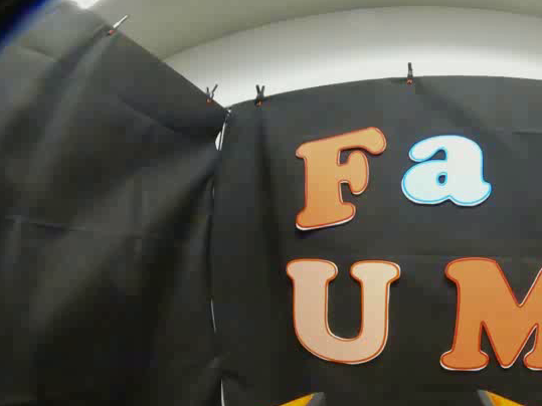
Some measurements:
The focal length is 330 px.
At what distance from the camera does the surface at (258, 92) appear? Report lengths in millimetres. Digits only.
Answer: 1292
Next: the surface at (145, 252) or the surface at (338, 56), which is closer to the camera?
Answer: surface at (145, 252)
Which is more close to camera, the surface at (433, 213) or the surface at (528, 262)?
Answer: surface at (528, 262)
